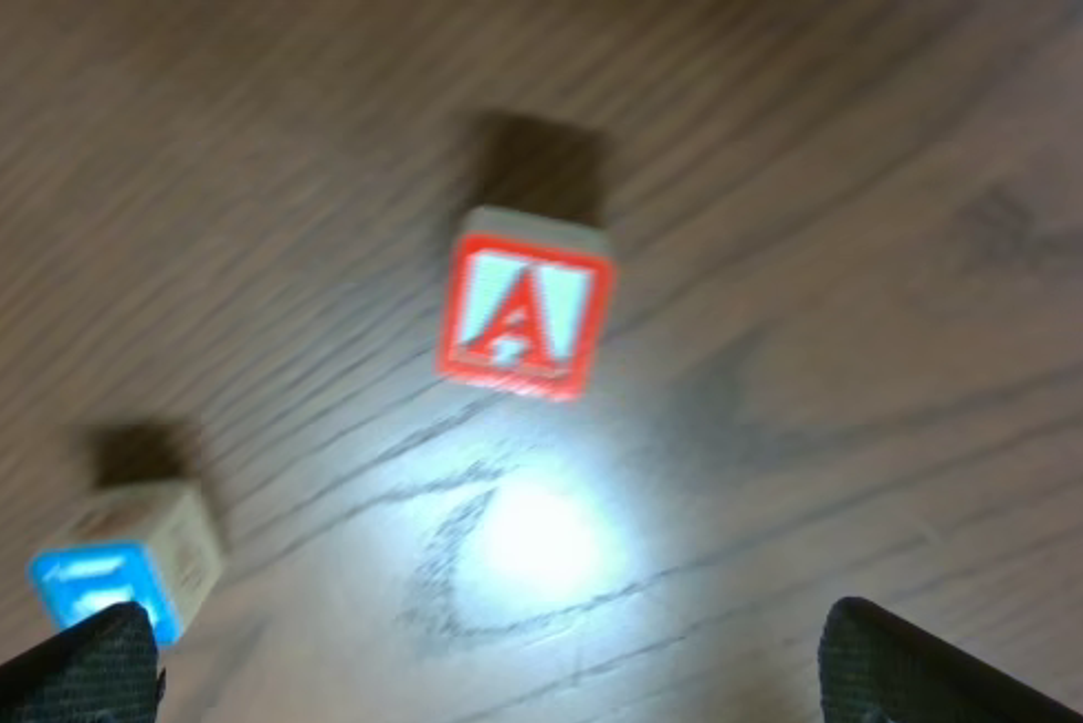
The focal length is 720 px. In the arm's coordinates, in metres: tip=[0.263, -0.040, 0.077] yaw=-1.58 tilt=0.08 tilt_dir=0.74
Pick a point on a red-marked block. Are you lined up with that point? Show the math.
Red-marked block: at (531, 275)
Where the gripper would land: (498, 406)
Gap right in the picture ~ 0.006 m
Gap up in the picture ~ 0.039 m
Picture right, in the arm's axes = (cos(yaw), sin(yaw)) = (cos(-1.58), sin(-1.58)) = (-0.009, -1.000)
Picture up, in the arm's axes = (-sin(yaw), cos(yaw)) = (1.000, -0.009)
Move = gap right * picture right + gap up * picture up = 0.006 * (-0.009, -1.000) + 0.039 * (1.000, -0.009) = (0.039, -0.006) m
Target = tip + move = (0.263, -0.040) + (0.039, -0.006) = (0.302, -0.046) m
Distance to move = sqrt(0.039**2 + (-0.006)**2) = 0.039 m
Lined up (within 0.02 m)? 0.039 >= 0.02, so no
